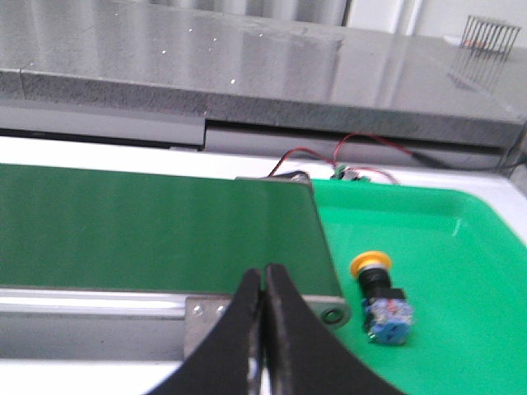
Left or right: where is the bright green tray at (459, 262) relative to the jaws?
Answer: Right
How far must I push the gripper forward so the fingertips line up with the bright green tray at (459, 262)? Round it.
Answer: 28 cm
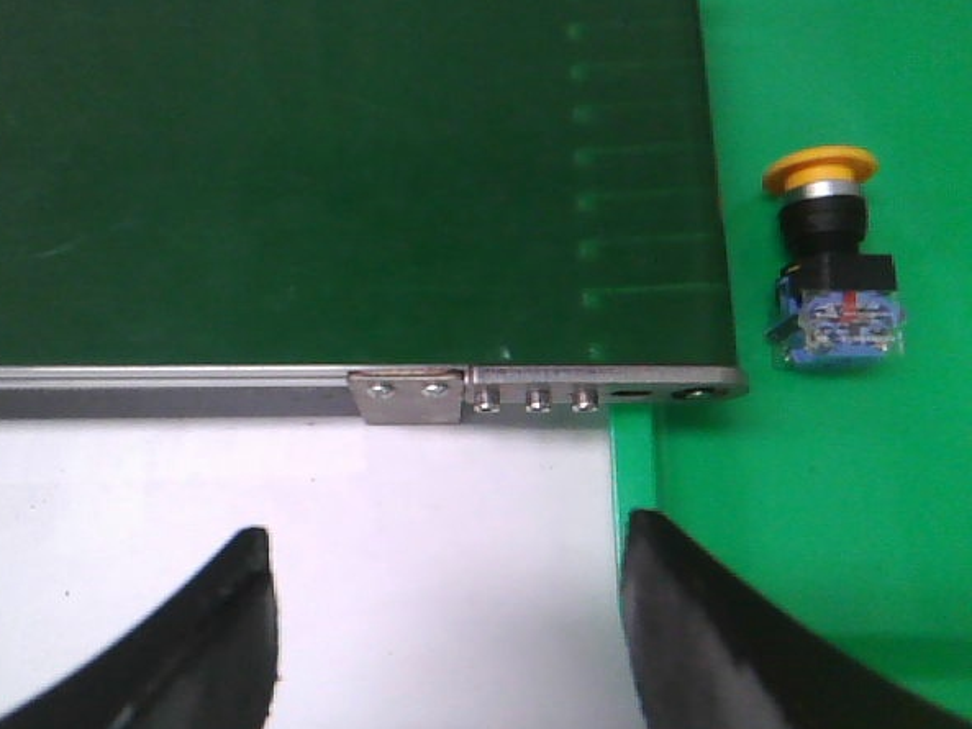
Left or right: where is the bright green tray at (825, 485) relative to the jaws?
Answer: Right
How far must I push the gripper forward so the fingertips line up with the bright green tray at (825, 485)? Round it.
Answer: 16 cm
